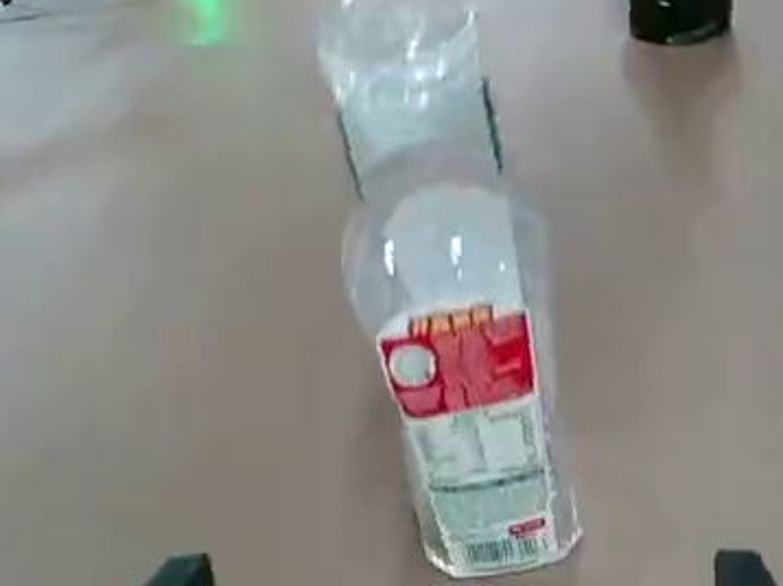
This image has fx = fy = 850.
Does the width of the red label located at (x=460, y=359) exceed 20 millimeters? Yep
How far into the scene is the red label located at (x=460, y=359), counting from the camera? Looks like 0.234 meters.
